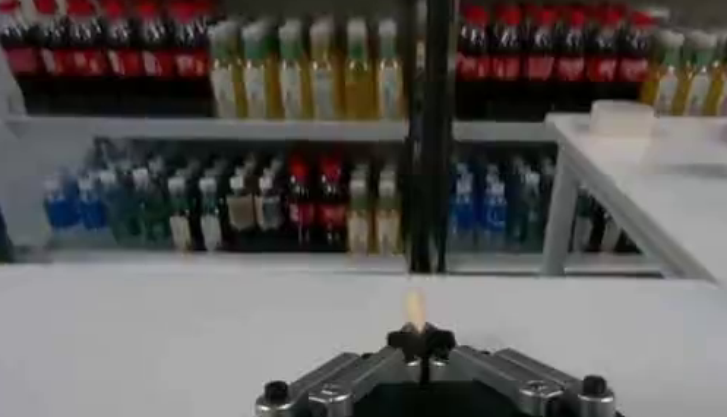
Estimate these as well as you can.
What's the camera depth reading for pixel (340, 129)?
About 110.0 centimeters

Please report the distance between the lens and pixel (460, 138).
About 108.7 centimeters

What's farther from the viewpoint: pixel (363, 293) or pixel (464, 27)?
Pixel (464, 27)

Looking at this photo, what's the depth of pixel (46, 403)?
About 27.4 centimeters

